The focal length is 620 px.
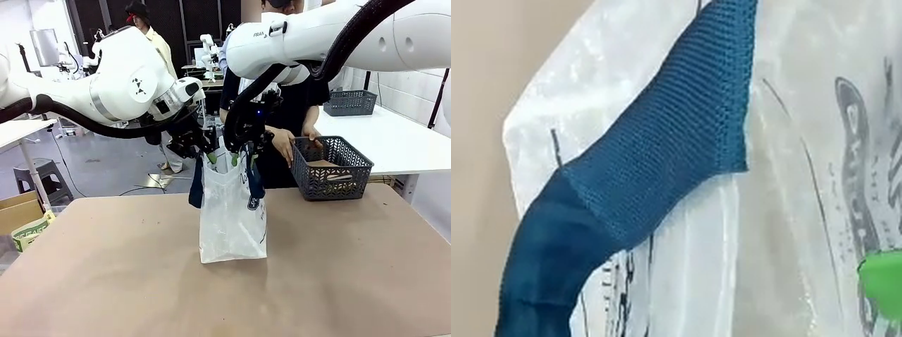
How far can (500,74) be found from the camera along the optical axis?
1.247 feet

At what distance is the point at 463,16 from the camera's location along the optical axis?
14.79 inches

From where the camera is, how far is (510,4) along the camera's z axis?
1.262 ft

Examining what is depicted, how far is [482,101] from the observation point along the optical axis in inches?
14.80

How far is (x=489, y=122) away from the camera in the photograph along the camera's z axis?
0.376 meters

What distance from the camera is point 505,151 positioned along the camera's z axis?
1.235 ft

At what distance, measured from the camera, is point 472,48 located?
1.233 ft
